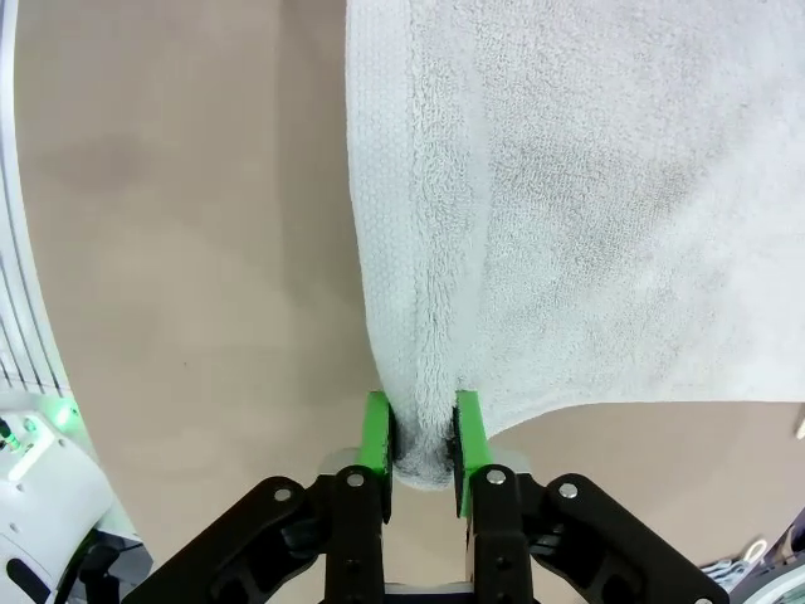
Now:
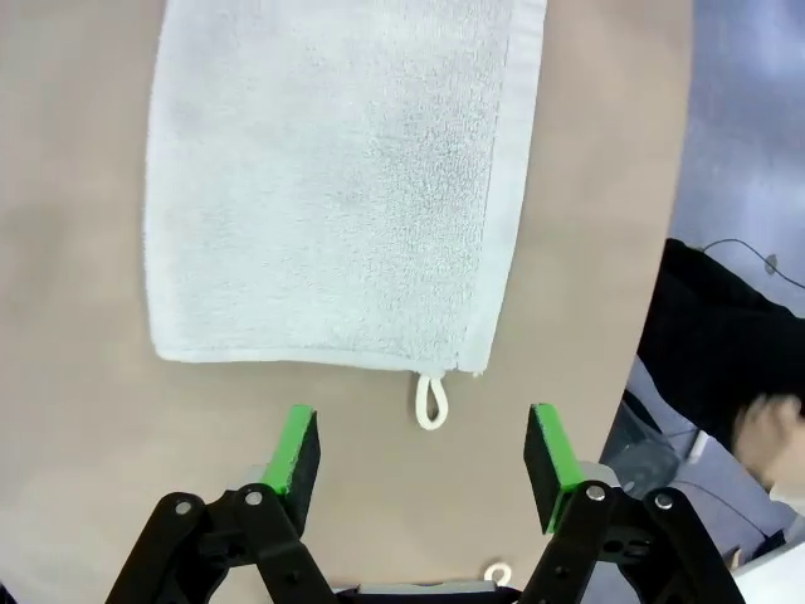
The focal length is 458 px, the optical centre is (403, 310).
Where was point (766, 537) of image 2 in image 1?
out of view
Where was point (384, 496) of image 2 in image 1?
[736, 497]
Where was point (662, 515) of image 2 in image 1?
on the gripper
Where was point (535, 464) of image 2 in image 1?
on the gripper
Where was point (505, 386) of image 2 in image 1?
out of view
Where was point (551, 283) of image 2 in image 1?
out of view
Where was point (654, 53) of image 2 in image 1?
out of view
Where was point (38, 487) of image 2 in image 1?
hidden
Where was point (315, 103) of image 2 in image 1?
out of view
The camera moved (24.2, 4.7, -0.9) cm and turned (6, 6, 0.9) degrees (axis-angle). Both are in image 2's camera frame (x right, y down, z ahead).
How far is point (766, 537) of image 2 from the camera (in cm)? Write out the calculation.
Match in image 1: out of view, so can't triangulate
Depth ~ 201.9 cm
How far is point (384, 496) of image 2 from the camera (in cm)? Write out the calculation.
Match in image 1: (736, 497)
Lens distortion: too large to triangulate
Depth ~ 27.9 cm
